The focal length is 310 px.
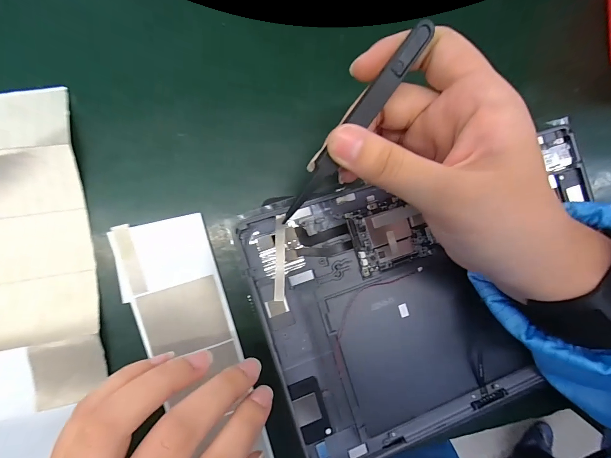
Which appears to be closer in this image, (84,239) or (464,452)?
(84,239)

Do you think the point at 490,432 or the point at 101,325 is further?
the point at 490,432

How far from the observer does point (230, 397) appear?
0.144 metres

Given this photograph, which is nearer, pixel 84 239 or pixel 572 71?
pixel 84 239

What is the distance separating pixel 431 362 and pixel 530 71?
32.1 cm

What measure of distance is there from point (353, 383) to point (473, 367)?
3.46 inches

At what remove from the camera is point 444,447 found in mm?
378

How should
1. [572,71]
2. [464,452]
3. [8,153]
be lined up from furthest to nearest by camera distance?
[464,452] > [572,71] > [8,153]

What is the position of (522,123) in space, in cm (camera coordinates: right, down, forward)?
(9.1, -4.4, 12.8)

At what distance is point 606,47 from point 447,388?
32.0 cm

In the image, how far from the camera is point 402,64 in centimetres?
14.2

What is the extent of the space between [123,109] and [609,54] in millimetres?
399

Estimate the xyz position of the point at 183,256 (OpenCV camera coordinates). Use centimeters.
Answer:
(-8.1, 1.8, 20.4)

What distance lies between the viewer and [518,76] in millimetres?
336

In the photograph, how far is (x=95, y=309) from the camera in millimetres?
194

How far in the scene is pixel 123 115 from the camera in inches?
8.17

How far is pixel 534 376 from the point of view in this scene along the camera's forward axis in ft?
0.706

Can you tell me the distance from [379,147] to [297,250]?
0.085 metres

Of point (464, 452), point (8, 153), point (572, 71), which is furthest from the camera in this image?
point (464, 452)

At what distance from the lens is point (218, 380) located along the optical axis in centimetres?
14.8

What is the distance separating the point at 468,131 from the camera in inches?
5.15

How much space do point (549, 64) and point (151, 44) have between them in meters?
0.367

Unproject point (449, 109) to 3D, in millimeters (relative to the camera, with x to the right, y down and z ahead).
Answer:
(65, -54, 138)
